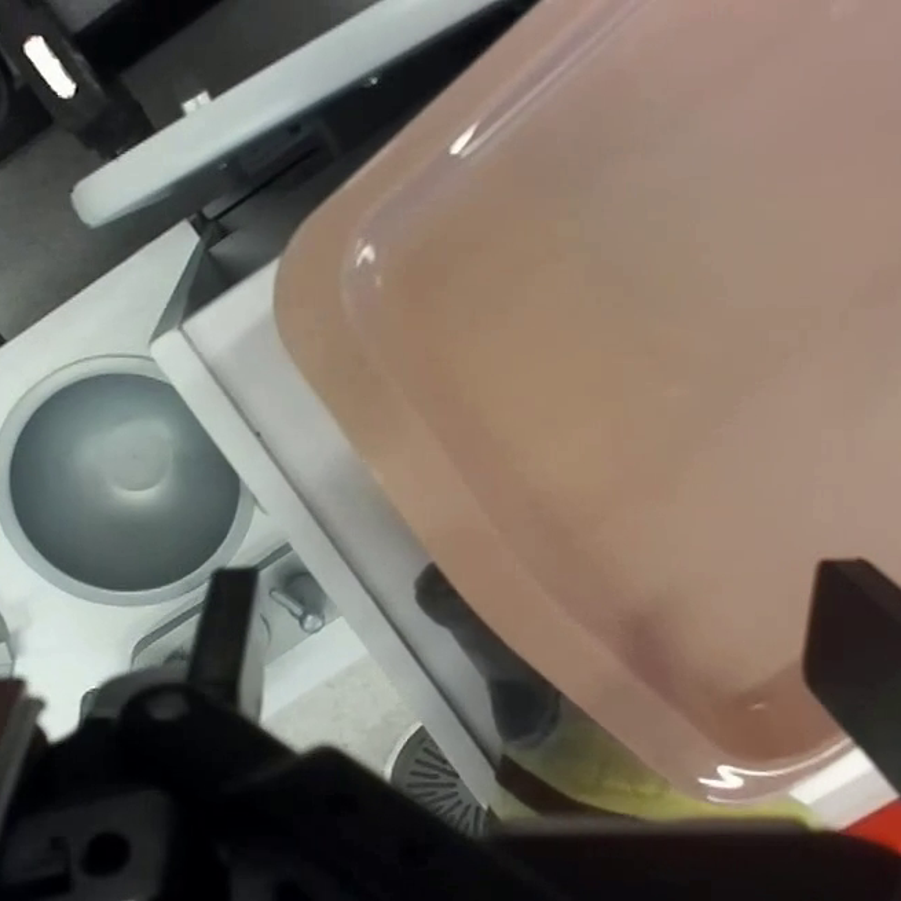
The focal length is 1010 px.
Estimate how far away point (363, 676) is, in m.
1.189
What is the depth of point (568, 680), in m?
0.191
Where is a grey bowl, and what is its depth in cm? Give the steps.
Pixel: (123, 506)
Edges: (34, 386), (184, 592)
Apparent span = √((184 - 34)² + (592 - 386)²) = 255 px
Real span ≈ 15.8 cm
Distance = focal length · real span / apparent span = 1010 · 15.8 / 255 = 62.6 cm
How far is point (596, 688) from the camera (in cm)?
19.2
